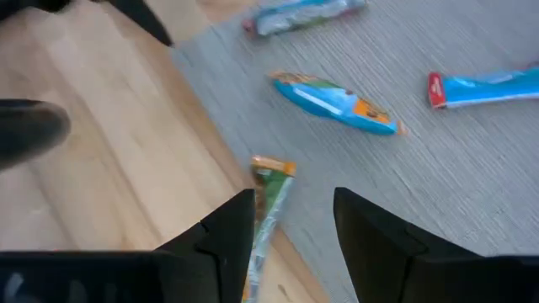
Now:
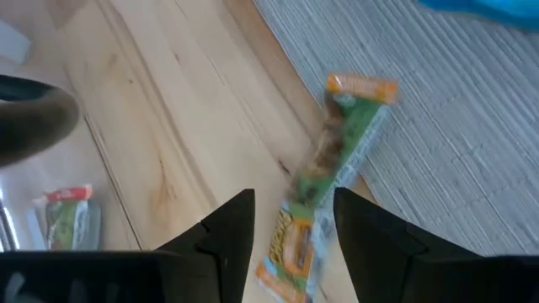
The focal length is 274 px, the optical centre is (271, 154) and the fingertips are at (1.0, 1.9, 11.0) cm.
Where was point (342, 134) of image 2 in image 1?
[264, 196]
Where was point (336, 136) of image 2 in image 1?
[261, 198]
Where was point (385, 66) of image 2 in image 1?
[290, 153]
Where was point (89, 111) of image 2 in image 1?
[49, 184]
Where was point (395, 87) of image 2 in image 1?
[295, 167]
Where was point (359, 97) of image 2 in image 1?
[272, 171]
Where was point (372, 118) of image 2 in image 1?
[282, 185]
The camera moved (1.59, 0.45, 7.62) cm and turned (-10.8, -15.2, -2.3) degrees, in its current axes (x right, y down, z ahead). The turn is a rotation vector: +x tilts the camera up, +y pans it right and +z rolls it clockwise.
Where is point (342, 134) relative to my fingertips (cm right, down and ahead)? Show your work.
In image 1: (264, 196)
Lens distortion: small, but the parallax is too slight for a reliable depth
Depth by eye ≈ 15.0 cm
Right of the camera = (x - centre x) · depth / focal length = (342 - 271) · 15.0 / 274 = 3.9 cm
Down from the camera = (y - centre y) · depth / focal length = (134 - 154) · 15.0 / 274 = -1.1 cm
Offset = (right, down, depth) - fingertips = (3.9, -1.1, 15.0) - (1.0, 1.9, 11.0) = (2.9, -3.0, 4.0) cm
Is that point where the fingertips would close? no
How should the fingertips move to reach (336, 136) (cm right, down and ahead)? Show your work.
In image 1: (261, 198)
Lens distortion: small
With the camera's turn undone = (261, 198) rotated by (10.8, 15.2, 2.3) degrees = (334, 147)
Shift in y = 147 - 136 = 11 px
Pixels from centre = 147 - 154 = -7 px
Depth = (focal length · move down - pixels from centre · move ahead) / shift = (274 · 0.45 - (-7) · 7.62) / 11 = (123.3 - (-53.34)) / 11 = 176.64 / 11 = 16.1 cm
Right of the camera = (x - centre x) · depth / focal length = (336 - 271) · 16.1 / 274 = 3.8 cm
Down from the camera = (y - centre y) · depth / focal length = (136 - 154) · 16.1 / 274 = -1.1 cm
Offset = (right, down, depth) - fingertips = (3.8, -1.1, 16.1) - (1.0, 1.9, 11.0) = (2.8, -3.0, 5.1) cm
Is that point where the fingertips would close? no
